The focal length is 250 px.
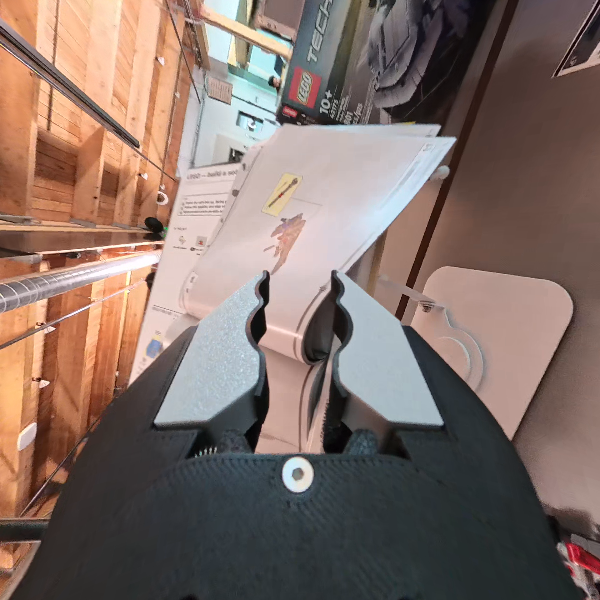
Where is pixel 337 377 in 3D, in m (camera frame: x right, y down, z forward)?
(0.011, 0.023, 0.073)

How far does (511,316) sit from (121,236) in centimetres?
478.1

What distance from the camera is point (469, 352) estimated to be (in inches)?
10.79

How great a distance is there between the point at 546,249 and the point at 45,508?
22.354ft

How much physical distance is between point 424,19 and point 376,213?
0.380 m

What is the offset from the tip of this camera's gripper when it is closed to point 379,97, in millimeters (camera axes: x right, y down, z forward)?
(119, -288, 225)

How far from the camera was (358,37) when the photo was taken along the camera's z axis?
1.136ft

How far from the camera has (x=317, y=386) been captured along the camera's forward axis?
20.2 centimetres

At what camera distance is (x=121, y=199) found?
4.774m

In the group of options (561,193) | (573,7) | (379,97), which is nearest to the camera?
(561,193)

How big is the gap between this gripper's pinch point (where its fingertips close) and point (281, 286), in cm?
4.5

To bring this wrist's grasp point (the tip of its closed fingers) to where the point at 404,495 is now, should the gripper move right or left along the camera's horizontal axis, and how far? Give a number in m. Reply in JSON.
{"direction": "right", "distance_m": 0.019}

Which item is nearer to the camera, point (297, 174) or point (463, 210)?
point (297, 174)

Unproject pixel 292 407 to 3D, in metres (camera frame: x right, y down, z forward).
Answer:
(-0.006, 0.087, 0.204)

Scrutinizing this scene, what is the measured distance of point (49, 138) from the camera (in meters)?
2.988

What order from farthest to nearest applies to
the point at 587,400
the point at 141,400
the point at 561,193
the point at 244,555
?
the point at 561,193 > the point at 587,400 > the point at 141,400 > the point at 244,555

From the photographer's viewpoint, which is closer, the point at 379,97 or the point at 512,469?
the point at 512,469

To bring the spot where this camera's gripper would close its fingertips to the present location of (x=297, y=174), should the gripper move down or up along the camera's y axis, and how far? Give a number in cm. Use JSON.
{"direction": "up", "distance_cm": 11.7}

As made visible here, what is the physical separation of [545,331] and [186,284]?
1.154 ft

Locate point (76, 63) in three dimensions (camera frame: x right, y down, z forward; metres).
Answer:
(-2.785, -2.953, 3.140)

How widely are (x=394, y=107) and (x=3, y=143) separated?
376.7 centimetres

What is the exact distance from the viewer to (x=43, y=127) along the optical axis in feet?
9.404

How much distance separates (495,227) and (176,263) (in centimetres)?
39.8

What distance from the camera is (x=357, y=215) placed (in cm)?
20.2

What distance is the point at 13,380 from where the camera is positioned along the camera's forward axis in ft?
9.556

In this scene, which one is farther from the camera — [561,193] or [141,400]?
[561,193]

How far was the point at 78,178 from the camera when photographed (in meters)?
3.561
